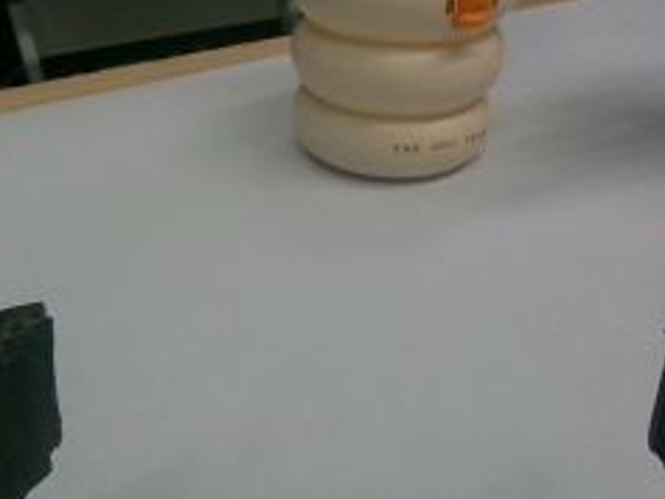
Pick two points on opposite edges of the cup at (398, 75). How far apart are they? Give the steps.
True span ≈ 9.2 cm
Endpoints: (298, 75), (498, 75)
Span in pixels = 498 - 298 = 200 px
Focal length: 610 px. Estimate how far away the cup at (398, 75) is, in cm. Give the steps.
Distance = focal length · true span / span in pixels = 610 · 9.2 / 200 = 28.1 cm
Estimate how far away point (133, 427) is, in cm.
18.7
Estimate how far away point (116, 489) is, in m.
0.171
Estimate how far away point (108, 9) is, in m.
1.577
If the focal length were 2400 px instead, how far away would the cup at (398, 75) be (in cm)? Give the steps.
Distance = focal length · true span / span in pixels = 2400 · 9.2 / 200 = 110.4 cm
